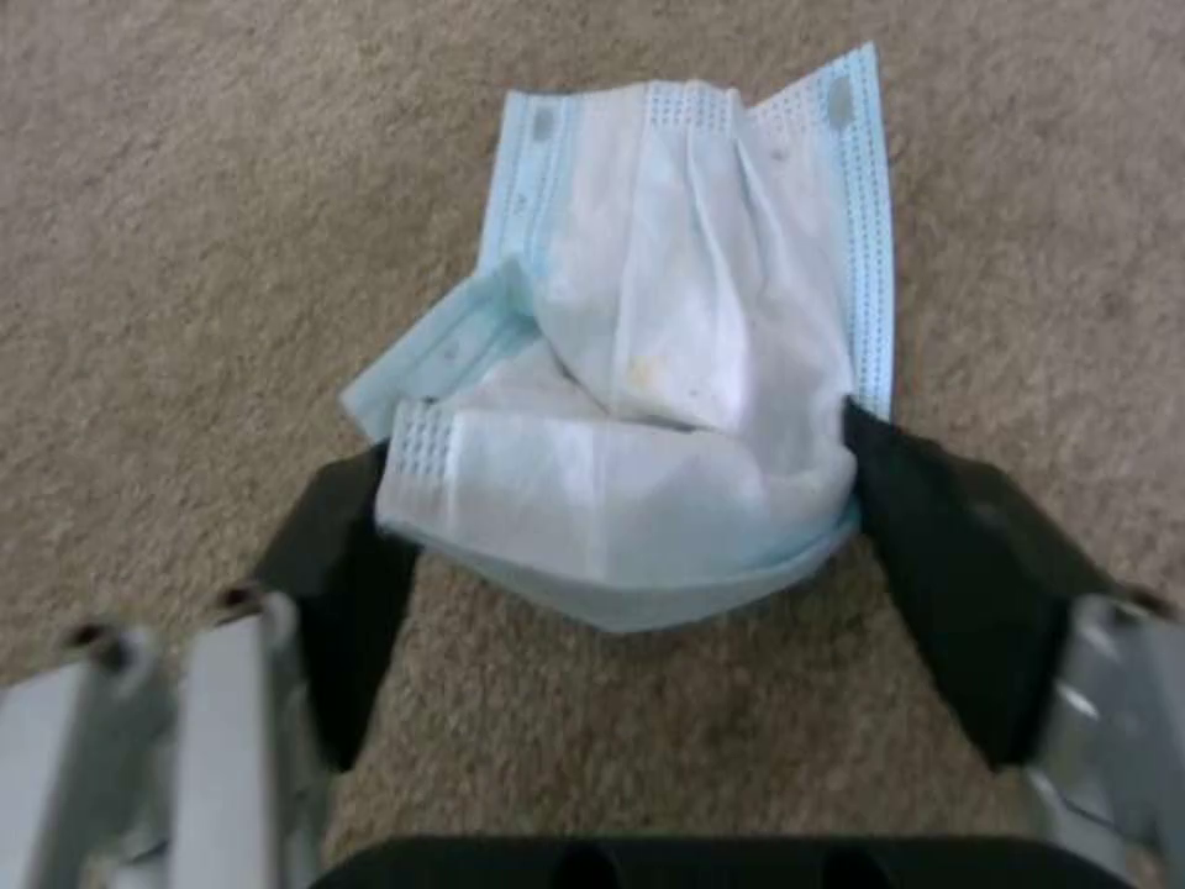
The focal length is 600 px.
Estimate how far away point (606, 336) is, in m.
0.130
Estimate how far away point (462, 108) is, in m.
0.171
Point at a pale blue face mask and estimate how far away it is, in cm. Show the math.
Pixel: (500, 350)
Edge pixels: (342, 394), (891, 318)
Size in the image = sqrt((891 - 342)^2 + (394 - 318)^2) = 554 px
Actual size ≈ 12.4 cm
Depth = focal length * actual size / size in the image = 600 * 12.4 / 554 = 13.4 cm
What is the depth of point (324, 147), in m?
0.174
